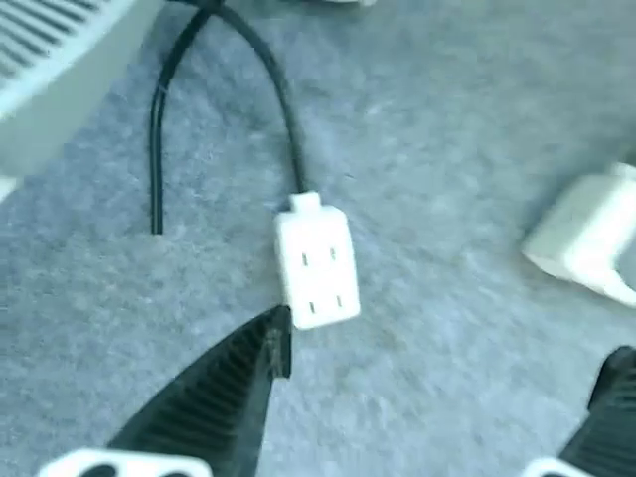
1. Quick one: depth of the spot at pixel (208, 267) in millimetres?
195 millimetres
2. Quick one: depth of the white socket block @ (316, 269) in millimetres?
193 millimetres
3. Quick one: depth of the spot at pixel (481, 308) in millimetres?
216 millimetres
4. Quick one: depth of the spot at pixel (389, 232) in millimetres?
203 millimetres
5. Quick one: depth of the spot at pixel (537, 323) in millimetres?
222 millimetres
6. Quick one: depth of the spot at pixel (509, 315) in millimetres?
219 millimetres
7. So how far away from us is the spot at pixel (95, 365) in this picture in millimetres?
195 millimetres
